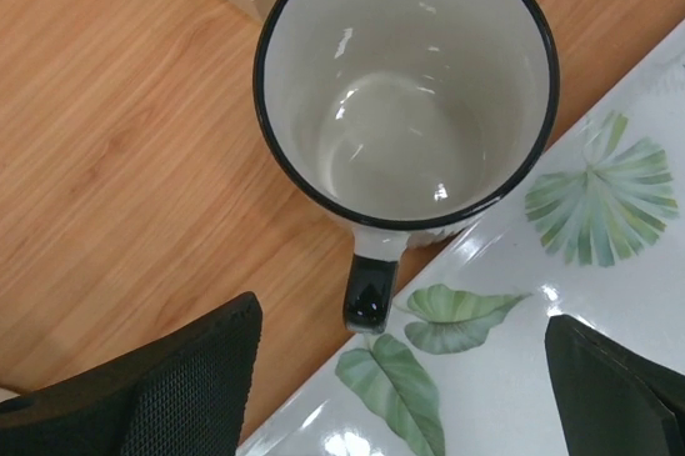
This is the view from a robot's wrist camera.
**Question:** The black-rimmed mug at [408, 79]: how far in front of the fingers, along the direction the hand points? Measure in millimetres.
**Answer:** 125 mm

